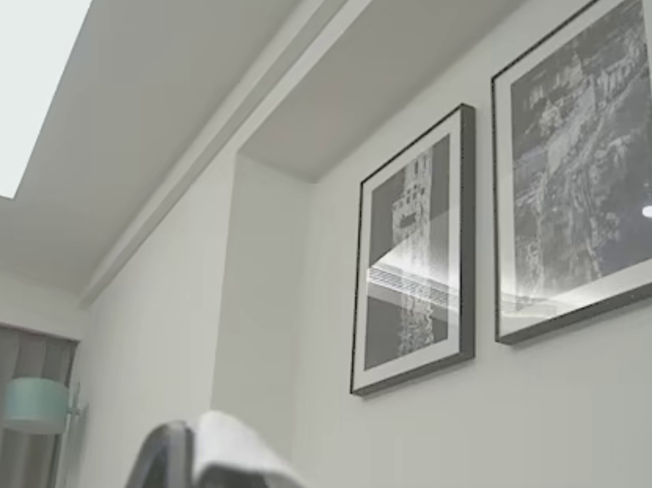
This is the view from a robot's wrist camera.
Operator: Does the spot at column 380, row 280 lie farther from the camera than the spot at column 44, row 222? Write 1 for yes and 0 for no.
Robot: 0
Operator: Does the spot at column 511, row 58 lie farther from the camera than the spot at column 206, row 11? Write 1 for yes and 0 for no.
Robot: 0
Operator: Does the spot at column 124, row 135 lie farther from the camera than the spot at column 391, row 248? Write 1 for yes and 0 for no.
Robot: 1
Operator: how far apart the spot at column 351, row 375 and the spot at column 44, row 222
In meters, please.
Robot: approximately 1.96 m
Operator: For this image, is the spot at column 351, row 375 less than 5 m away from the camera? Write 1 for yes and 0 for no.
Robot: 1
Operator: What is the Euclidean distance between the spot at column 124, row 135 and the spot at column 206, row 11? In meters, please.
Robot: approximately 0.67 m
